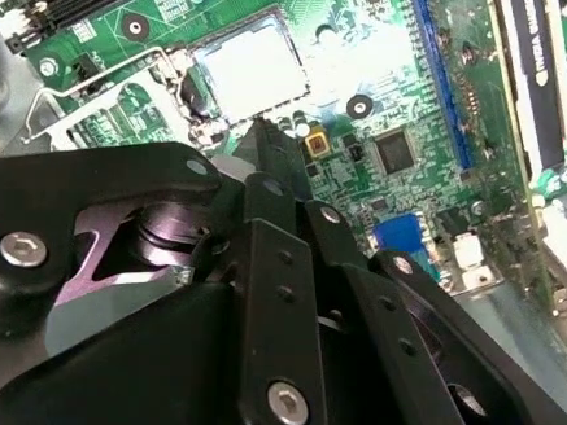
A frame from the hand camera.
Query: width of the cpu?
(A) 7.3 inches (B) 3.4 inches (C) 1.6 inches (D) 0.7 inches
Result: (C)
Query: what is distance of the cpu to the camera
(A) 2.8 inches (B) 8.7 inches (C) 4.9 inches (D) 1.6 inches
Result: (B)
